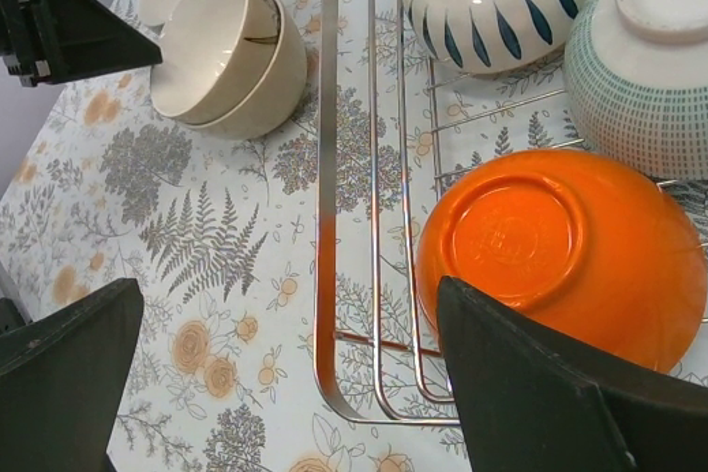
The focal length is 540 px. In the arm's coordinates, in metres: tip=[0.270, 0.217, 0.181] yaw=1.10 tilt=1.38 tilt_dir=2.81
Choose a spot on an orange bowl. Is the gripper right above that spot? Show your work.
Orange bowl: at (566, 235)
Where the gripper would land: (489, 378)
Gap right in the image: about 0.061 m
Gap up in the image: about 0.031 m
Image right, in the arm's axes = (cos(yaw), sin(yaw)) = (cos(1.10), sin(1.10)) = (0.454, 0.891)
Image up, in the arm's axes = (-sin(yaw), cos(yaw)) = (-0.891, 0.454)
Move = gap right * image right + gap up * image up = 0.061 * (0.454, 0.891) + 0.031 * (-0.891, 0.454) = (0.000, 0.068) m
New position = tip + move = (0.270, 0.217) + (0.000, 0.068) = (0.270, 0.285) m
Length of the move = sqrt(0.000^2 + 0.068^2) = 0.068 m
Lined up (within 0.02 m)? 0.068 >= 0.02, so no
